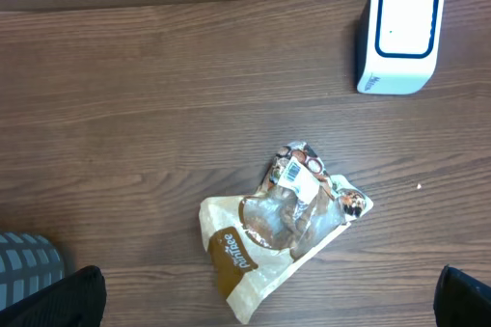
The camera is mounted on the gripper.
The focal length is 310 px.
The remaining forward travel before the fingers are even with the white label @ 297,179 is 0.265 metres.
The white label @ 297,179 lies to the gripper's right.
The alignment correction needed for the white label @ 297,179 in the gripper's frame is 0.038 metres right and 0.099 metres down.
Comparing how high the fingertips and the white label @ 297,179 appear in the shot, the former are lower.
